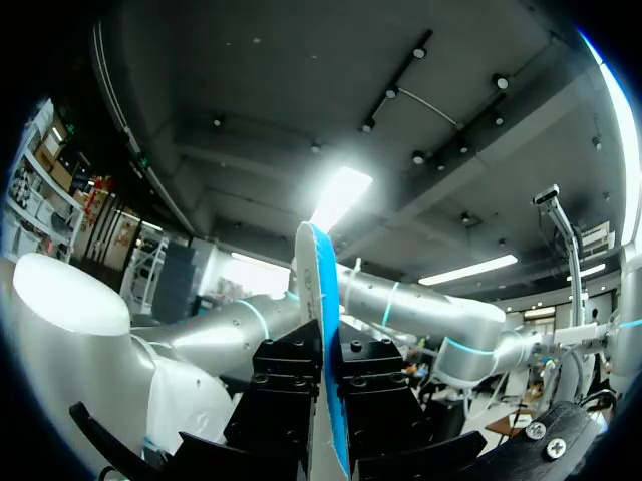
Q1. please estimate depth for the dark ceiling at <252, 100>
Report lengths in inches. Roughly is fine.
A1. Around 62 in.

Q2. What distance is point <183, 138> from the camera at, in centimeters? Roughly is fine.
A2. Around 206 cm.

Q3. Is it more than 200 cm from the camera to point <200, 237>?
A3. Yes.

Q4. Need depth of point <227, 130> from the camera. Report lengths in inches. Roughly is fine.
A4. Around 77 in.

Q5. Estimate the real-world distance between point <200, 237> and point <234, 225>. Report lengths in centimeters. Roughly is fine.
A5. Around 88 cm.

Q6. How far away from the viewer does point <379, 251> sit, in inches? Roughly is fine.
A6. Around 146 in.

